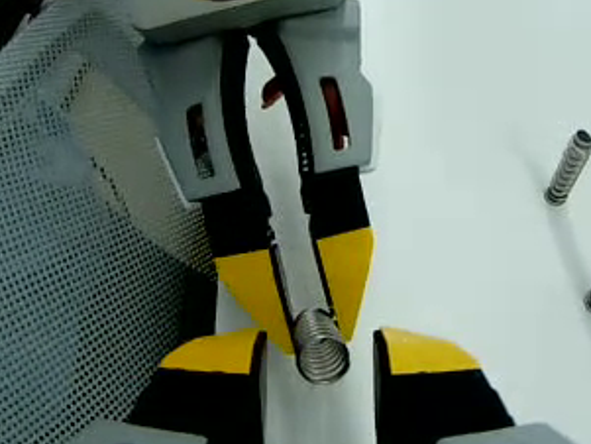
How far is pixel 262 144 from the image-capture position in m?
0.31

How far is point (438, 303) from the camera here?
0.22m

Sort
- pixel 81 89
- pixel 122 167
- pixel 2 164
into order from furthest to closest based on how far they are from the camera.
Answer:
pixel 122 167, pixel 81 89, pixel 2 164

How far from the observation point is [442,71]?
32.0 cm

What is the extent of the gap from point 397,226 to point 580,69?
243 mm

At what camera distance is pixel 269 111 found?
12.74 inches

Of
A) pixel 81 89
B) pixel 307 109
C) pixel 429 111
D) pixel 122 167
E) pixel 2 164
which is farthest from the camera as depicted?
pixel 429 111

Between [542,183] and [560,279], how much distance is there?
73 mm

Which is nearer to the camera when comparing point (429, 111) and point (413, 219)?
point (413, 219)

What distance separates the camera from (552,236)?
0.23 meters

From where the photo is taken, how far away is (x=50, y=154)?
218 mm

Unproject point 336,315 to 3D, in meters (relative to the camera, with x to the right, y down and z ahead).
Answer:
(0.015, 0.037, 0.158)

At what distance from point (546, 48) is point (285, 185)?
284mm

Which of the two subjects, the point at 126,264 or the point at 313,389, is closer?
the point at 313,389

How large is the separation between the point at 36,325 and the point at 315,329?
0.15 metres

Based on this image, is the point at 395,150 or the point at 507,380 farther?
the point at 395,150

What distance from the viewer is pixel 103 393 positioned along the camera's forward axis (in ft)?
0.68

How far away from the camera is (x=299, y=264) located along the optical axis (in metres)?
0.25

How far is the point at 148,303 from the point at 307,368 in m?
0.15

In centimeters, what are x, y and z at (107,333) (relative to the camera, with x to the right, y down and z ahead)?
(-11.3, 7.1, 22.8)

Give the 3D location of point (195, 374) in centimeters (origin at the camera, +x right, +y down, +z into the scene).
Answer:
(-2.3, 3.6, 8.9)

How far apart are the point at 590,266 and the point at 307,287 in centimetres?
17.6

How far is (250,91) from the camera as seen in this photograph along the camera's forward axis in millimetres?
341
